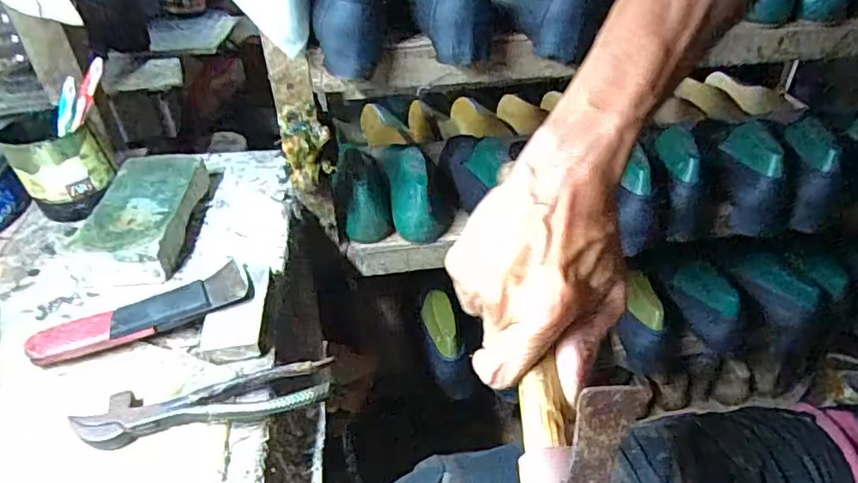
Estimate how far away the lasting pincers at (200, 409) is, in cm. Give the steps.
Edge pixels: (72, 429), (331, 377)
Actual size ~ 20.2 cm
Size in pixels = sqrt((331 - 72)**2 + (429 - 377)**2) = 264 px
Focal length ~ 570 px
Distance = focal length * actual size / size in pixels = 570 * 20.2 / 264 = 43.6 cm
